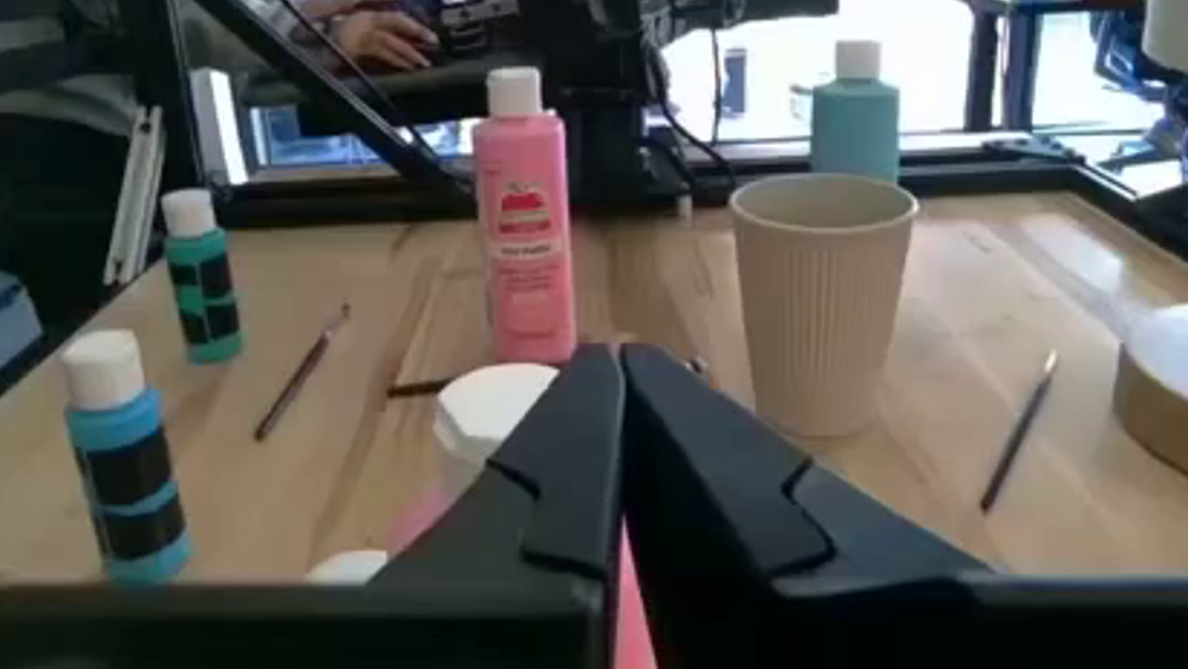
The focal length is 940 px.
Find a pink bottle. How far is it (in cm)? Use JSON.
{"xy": [520, 131], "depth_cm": 47.8}
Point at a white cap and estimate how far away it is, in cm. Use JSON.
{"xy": [105, 373], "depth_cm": 34.5}
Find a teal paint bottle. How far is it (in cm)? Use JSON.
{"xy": [194, 235], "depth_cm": 53.1}
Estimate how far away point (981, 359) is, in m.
0.502
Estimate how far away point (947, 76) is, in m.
3.684
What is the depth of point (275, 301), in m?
0.633
